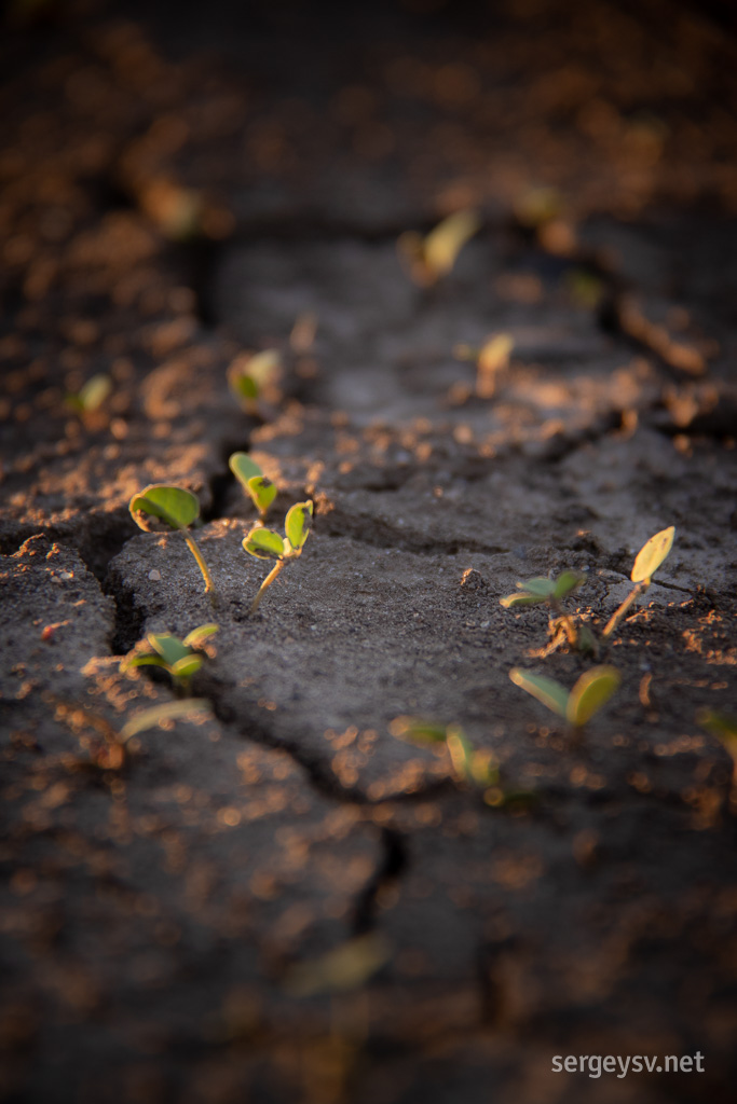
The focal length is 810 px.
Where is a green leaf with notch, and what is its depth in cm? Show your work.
Location: (165, 506)
Edges: (130, 505), (199, 508)
Size in the image = sqrt((199 - 130)^2 + (508 - 505)^2) = 69 px
Real size: about 1.2 cm
Depth = focal length * real size / size in the image = 810 * 1.2 / 69 = 14.1 cm
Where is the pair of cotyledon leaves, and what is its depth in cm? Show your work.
Location: (175, 651)
Edges: (127, 665), (217, 631)
Size in the image = sqrt((217 - 127)^2 + (665 - 631)^2) = 96 px
Real size: about 1.5 cm
Depth = focal length * real size / size in the image = 810 * 1.5 / 96 = 12.7 cm
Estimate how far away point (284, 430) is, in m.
0.195
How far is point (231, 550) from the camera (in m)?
0.158
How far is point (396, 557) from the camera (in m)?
0.160
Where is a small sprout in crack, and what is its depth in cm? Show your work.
Location: (460, 756)
Edges: (396, 717), (528, 799)
Size in the image = sqrt((528 - 396)^2 + (799 - 717)^2) = 155 px
Real size: about 2.2 cm
Depth = focal length * real size / size in the image = 810 * 2.2 / 155 = 11.5 cm
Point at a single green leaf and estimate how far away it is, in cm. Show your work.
Location: (164, 716)
Edges: (121, 730), (206, 701)
Size in the image = sqrt((206 - 121)^2 + (730 - 701)^2) = 90 px
Real size: about 1.3 cm
Depth = focal length * real size / size in the image = 810 * 1.3 / 90 = 11.7 cm
